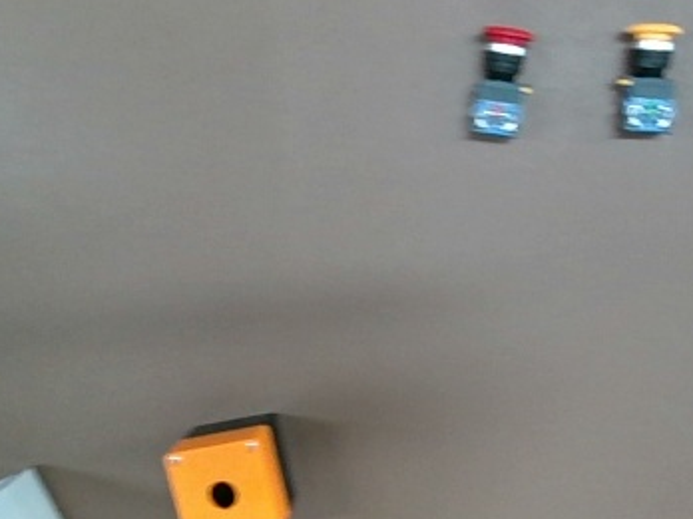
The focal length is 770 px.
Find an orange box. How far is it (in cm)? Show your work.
Pixel: (230, 490)
Edge pixels: (171, 494), (283, 472)
Size in the image = √((283 − 171)² + (494 − 472)²) = 114 px
Actual size ≈ 8.2 cm
Distance = focal length × actual size / size in the image = 770 × 8.2 / 114 = 55.4 cm
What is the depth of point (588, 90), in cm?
58.2
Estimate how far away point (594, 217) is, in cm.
59.7
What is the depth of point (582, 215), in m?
0.597
